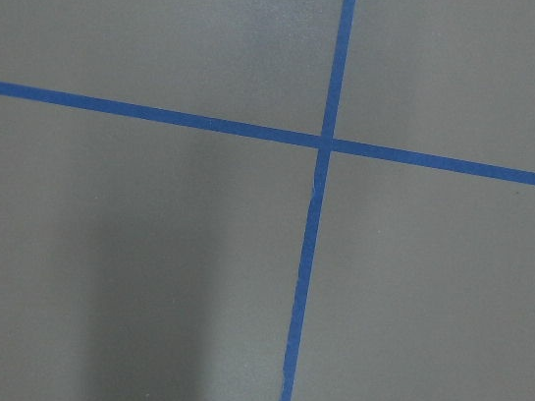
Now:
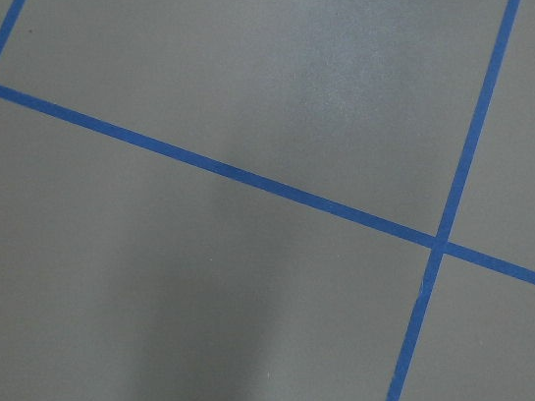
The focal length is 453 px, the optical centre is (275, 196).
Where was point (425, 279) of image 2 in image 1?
[316, 180]
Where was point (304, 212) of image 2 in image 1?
[185, 133]
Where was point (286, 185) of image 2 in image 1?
[161, 109]
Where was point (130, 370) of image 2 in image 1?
[34, 319]
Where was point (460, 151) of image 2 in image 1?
[334, 46]
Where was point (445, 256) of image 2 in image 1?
[332, 153]
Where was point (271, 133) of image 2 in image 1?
[137, 57]
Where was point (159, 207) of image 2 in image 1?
[33, 153]
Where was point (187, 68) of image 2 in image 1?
[36, 3]
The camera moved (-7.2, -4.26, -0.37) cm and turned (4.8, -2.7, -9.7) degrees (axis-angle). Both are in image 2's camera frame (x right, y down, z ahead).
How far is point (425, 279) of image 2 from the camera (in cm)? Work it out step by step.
In image 1: (316, 180)
Lens distortion: small
Without the rotation = (316, 180) rotated by (-4.8, 2.7, 9.7) degrees = (337, 227)
Disparity in x = 337 − 425 = -88 px
Pixels from centre = 337 − 275 = 62 px
Depth = (focal length × move right − pixels from centre × move ahead) / disparity = (453 × (-7.2) − 62 × (-0.37)) / (-88) = (-3261.6 − (-22.94)) / (-88) = -3238.66 / (-88) = 36.8 cm
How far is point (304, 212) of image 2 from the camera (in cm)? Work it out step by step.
In image 1: (185, 133)
Lens distortion: small
Without the rotation = (185, 133) rotated by (-4.8, 2.7, 9.7) degrees = (216, 159)
Disparity in x = 216 − 304 = -88 px
Pixels from centre = 216 − 275 = -59 px
Depth = (focal length × move right − pixels from centre × move ahead) / disparity = (453 × (-7.2) − (-59) × (-0.37)) / (-88) = (-3261.6 − 21.83) / (-88) = -3283.43 / (-88) = 37.3 cm
